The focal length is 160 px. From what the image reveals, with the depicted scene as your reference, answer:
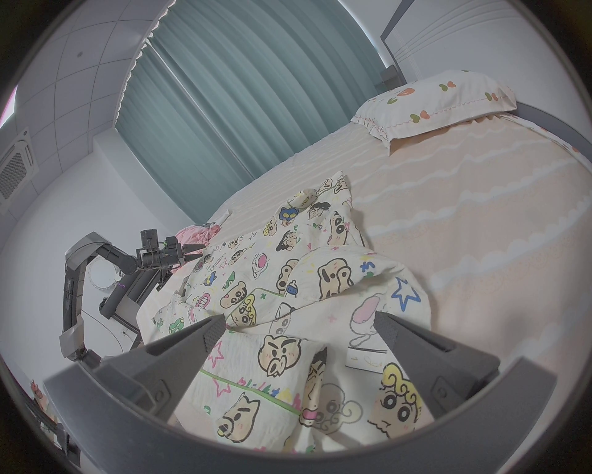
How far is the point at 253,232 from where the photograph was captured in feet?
1.280

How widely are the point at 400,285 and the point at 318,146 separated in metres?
0.956

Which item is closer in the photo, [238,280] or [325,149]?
[238,280]

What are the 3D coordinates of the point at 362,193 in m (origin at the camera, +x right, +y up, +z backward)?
(0.110, 0.071, -0.245)

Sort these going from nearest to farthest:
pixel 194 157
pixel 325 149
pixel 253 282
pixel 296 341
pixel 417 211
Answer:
pixel 296 341 → pixel 417 211 → pixel 253 282 → pixel 325 149 → pixel 194 157

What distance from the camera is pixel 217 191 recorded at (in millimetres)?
1947

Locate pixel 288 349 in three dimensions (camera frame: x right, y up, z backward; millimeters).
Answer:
(-6, -88, -109)

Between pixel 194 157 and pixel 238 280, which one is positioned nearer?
pixel 238 280

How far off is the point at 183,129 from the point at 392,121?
2.164m

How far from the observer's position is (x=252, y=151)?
4.978 feet

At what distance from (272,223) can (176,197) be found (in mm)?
2711

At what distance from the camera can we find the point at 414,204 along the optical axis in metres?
0.165

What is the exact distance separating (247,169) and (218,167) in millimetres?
394

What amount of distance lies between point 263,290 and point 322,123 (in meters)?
1.518

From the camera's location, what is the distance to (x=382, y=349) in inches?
3.44

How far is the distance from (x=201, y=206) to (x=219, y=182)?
635 mm

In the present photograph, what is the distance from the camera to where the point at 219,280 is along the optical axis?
1.094 ft

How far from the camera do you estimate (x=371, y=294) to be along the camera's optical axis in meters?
0.127

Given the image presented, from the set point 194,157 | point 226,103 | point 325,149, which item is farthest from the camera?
point 194,157

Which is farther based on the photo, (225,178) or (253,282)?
(225,178)

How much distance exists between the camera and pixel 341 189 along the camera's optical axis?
0.898ft

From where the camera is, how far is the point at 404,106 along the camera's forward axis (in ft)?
0.812

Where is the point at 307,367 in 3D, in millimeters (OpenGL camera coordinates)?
(8, -93, -93)
